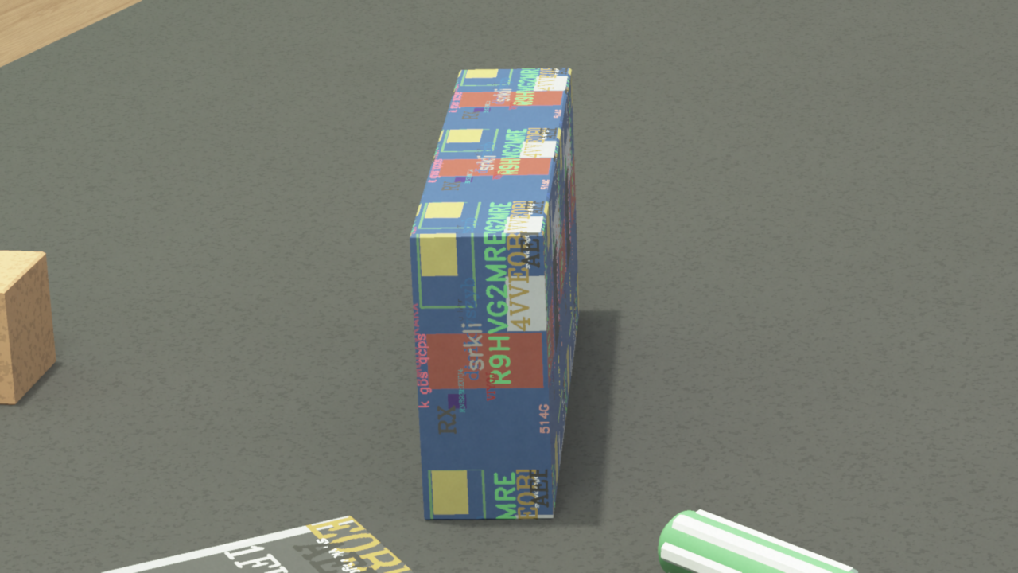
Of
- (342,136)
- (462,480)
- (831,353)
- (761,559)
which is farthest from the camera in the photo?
(342,136)

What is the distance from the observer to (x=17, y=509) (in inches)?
35.32

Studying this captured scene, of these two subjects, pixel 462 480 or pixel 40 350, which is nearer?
pixel 462 480

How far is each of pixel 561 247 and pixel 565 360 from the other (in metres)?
0.040

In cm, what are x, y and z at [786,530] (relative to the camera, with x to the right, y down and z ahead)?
(8.0, 7.1, 86.2)

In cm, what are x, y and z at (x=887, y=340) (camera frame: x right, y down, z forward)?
(12.8, 1.8, 100.3)

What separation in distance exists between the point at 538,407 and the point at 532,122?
12.2 cm

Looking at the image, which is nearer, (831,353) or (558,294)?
(558,294)

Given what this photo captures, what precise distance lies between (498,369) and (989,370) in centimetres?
19.7

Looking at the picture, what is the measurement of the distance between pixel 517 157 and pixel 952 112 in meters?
0.387

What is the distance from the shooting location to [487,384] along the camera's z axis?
86.1 centimetres

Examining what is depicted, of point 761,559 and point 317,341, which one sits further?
point 317,341

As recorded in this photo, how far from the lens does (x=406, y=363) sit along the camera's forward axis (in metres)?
1.000

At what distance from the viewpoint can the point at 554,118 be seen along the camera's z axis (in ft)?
3.124

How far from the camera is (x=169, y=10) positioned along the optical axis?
146.8 centimetres

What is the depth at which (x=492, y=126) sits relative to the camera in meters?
0.946

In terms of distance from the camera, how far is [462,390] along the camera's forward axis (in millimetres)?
862

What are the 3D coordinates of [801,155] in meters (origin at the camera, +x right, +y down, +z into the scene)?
(0.118, -0.053, 1.203)

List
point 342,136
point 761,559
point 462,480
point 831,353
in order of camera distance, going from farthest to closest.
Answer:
point 342,136 → point 831,353 → point 462,480 → point 761,559

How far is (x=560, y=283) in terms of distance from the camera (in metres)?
0.926

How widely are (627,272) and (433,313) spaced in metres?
0.232

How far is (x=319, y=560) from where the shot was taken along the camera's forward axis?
0.704 meters

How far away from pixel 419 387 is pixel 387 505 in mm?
46
